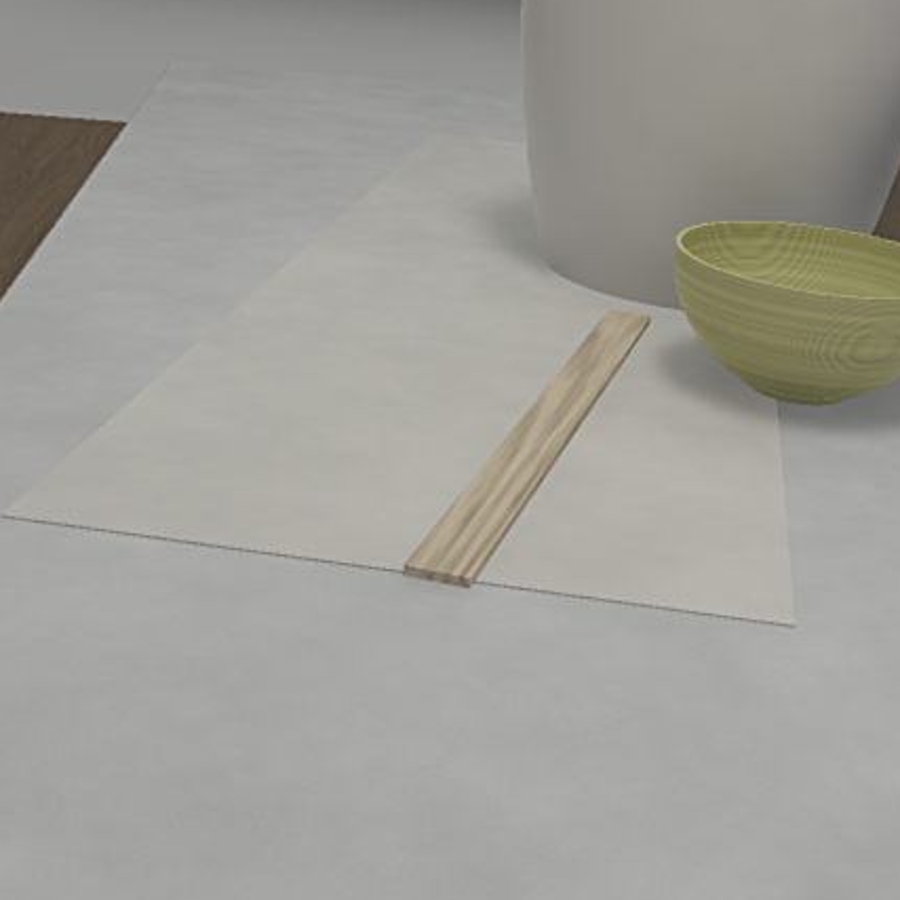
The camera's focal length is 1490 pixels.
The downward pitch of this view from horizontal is 22°.
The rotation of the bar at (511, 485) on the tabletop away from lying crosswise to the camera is 73°.
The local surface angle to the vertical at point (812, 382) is 45°.
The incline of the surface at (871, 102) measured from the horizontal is 84°.
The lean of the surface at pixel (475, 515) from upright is 90°.
